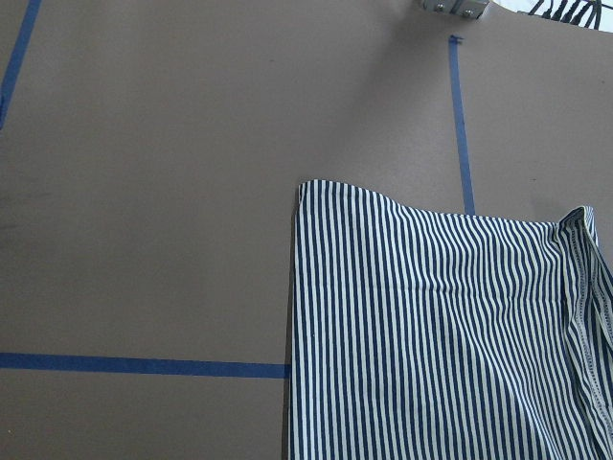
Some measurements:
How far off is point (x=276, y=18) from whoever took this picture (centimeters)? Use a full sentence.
From the viewpoint of this photo, point (x=276, y=18) is 43.6 cm away.
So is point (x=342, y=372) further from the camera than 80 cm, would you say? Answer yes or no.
no
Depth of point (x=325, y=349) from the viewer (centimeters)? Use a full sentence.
Relative to the camera, point (x=325, y=349) sits at a depth of 33.6 cm.
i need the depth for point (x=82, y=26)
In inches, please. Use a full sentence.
Looking through the camera, point (x=82, y=26) is about 15.4 in away.
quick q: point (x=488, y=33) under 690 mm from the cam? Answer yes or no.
yes
